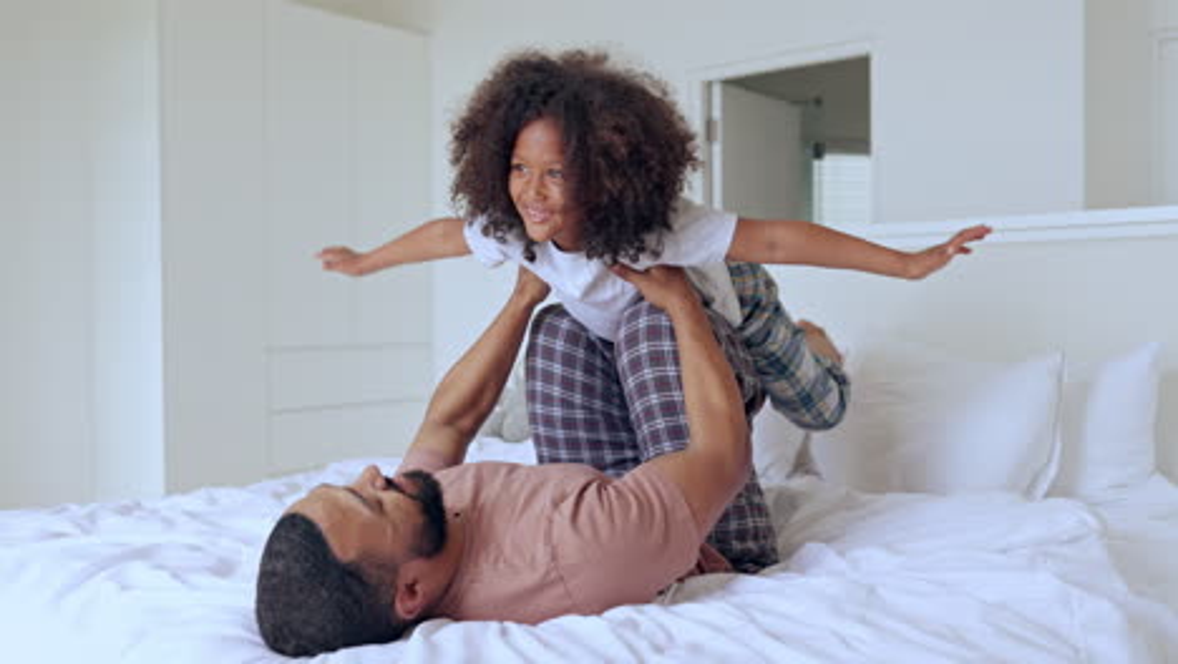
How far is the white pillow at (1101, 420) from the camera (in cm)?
227.7
